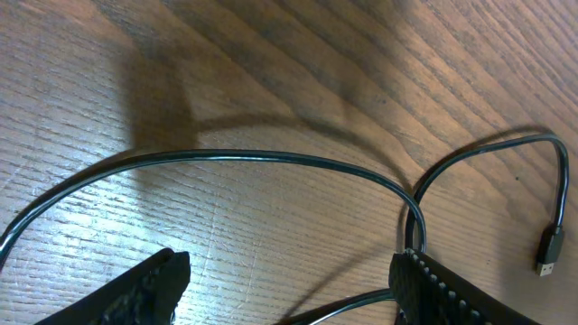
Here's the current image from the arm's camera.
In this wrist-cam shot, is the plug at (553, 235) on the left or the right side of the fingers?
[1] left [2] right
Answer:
2
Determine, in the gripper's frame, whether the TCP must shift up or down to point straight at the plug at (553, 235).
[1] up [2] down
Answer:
2
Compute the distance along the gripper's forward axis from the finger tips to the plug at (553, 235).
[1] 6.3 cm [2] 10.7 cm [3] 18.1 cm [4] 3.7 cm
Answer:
2
